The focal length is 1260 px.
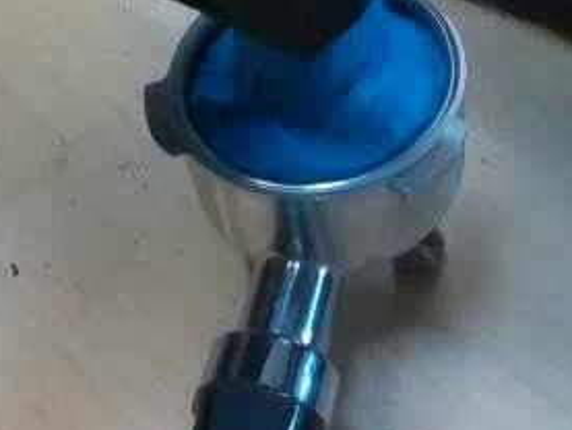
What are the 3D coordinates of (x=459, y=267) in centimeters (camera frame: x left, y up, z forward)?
(-4.0, -1.2, 29.2)

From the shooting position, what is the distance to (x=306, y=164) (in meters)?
0.231

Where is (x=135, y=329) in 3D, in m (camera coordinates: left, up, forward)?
(0.034, -0.026, 0.290)

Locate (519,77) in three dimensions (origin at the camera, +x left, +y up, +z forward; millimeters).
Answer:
(-62, 36, 331)

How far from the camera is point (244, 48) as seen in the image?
230mm

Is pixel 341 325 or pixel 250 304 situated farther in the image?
pixel 341 325

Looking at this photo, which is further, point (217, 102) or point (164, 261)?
point (164, 261)

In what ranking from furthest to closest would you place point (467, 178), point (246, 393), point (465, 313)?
point (467, 178) → point (465, 313) → point (246, 393)

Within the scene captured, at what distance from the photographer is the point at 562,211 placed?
300mm

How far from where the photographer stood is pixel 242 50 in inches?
9.11

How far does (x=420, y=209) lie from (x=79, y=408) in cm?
9.1

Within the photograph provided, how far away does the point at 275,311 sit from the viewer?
23.8cm

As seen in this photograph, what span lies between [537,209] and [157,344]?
3.75 inches

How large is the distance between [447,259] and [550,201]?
0.030m

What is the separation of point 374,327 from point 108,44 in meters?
0.124

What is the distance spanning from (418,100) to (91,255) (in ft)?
0.340

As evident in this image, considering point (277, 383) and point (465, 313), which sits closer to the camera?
point (277, 383)

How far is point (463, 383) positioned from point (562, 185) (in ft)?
0.203

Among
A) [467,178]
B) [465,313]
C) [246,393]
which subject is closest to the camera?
[246,393]

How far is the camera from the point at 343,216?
234 millimetres

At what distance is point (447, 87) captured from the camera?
240 millimetres

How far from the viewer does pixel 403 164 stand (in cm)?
23.1

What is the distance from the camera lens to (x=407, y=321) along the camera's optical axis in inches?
11.17
